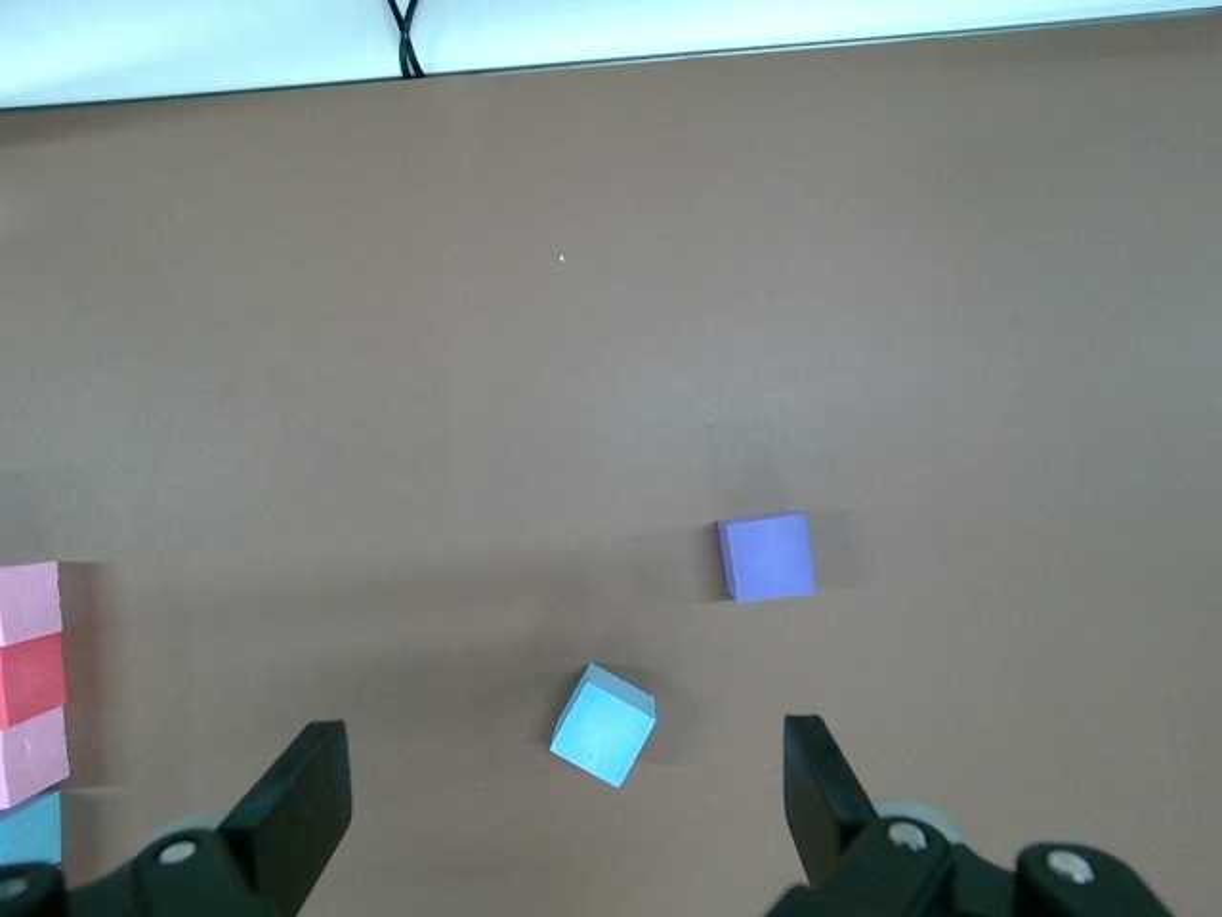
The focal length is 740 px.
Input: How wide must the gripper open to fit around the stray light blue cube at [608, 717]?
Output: 6.3 centimetres
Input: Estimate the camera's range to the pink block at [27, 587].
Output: 59.1 centimetres
